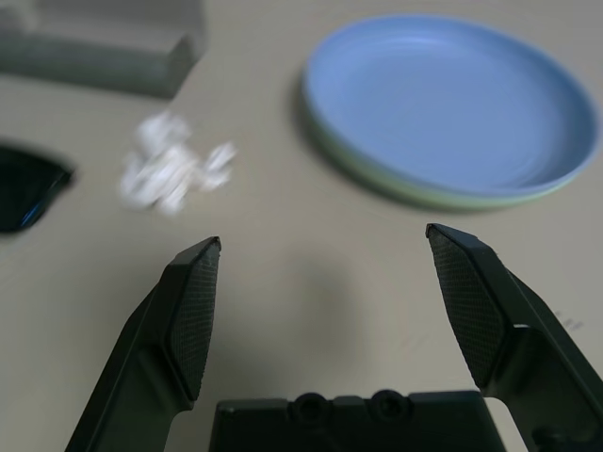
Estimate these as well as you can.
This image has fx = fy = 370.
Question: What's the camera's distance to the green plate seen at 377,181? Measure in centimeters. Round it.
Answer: 23

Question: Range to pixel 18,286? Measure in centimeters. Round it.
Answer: 19

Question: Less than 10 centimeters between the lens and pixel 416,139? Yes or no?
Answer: no

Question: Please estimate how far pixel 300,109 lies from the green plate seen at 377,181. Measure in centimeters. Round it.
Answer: 10

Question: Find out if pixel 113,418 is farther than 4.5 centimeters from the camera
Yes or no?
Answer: yes

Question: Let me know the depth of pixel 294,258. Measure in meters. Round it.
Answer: 0.21

